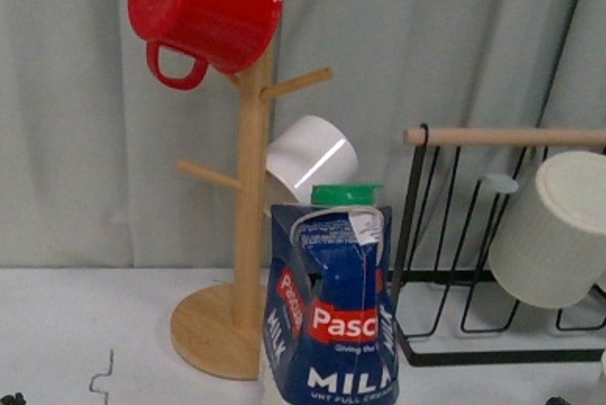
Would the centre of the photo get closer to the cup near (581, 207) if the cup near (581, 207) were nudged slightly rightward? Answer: no
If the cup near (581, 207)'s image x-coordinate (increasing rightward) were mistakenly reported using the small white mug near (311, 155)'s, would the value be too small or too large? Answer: too small
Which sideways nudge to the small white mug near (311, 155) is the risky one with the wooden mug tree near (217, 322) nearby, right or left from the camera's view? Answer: left
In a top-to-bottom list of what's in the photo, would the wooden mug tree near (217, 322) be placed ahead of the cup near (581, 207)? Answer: no
